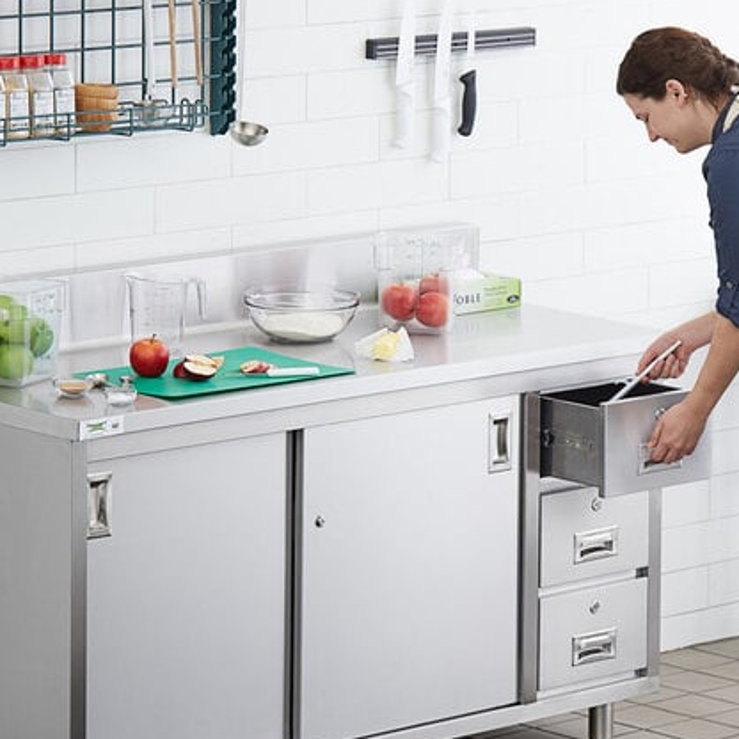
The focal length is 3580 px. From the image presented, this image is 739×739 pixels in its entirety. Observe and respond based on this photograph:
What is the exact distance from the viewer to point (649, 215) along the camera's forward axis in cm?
910

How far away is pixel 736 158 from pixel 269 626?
4.29 ft

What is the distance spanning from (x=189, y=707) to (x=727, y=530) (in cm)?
290

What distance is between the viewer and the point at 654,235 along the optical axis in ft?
29.9

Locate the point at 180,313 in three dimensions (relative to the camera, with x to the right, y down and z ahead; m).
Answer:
(-0.39, -0.12, 7.47)

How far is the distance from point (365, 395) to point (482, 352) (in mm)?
479

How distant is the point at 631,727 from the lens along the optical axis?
27.6 feet

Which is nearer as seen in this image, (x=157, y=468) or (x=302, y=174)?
(x=157, y=468)

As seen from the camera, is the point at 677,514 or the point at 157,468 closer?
the point at 157,468

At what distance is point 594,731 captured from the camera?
8.14 meters

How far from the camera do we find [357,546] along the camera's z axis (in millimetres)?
7235

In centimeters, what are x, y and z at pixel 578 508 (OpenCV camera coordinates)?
(45, 30, 777)

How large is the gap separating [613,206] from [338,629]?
209 centimetres

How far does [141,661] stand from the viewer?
6804 millimetres

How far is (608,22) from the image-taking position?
348 inches

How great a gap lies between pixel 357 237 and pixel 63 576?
1.74 meters

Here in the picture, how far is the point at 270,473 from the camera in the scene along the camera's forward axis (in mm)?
7031

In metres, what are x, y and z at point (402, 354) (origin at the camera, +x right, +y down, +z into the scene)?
(0.07, -0.03, 7.40)

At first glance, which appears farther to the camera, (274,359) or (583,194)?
(583,194)

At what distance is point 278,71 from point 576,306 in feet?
4.35

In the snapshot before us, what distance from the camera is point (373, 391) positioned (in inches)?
283
